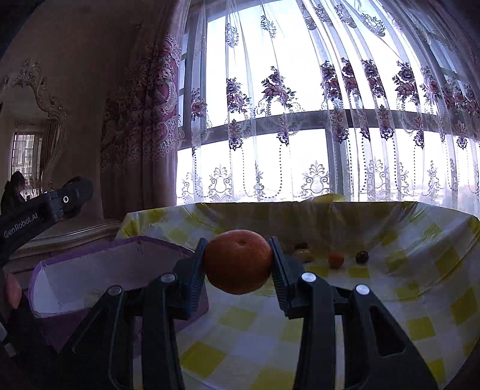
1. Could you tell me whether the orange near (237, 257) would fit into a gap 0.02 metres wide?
Nope
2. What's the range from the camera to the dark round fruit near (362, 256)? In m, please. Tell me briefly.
I'd estimate 0.418 metres.
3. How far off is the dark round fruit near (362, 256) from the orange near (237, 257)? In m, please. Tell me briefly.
0.493 metres or so.
